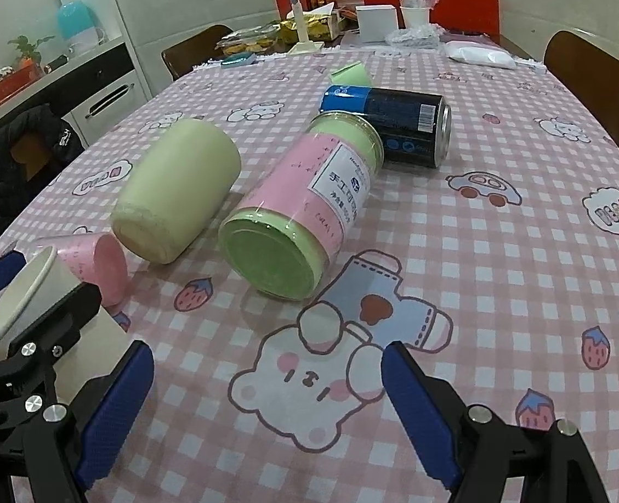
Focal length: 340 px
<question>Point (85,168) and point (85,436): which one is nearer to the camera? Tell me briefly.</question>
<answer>Point (85,436) is closest.</answer>
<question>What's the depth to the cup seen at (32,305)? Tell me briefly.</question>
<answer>About 0.103 metres from the camera.</answer>
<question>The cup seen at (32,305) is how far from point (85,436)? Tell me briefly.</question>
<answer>About 0.078 metres.</answer>
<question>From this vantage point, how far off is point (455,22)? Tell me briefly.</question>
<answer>0.745 metres.</answer>
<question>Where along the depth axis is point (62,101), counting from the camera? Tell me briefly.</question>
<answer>It's roughly 0.965 metres from the lens.</answer>
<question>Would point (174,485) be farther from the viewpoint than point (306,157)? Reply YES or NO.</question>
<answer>NO</answer>
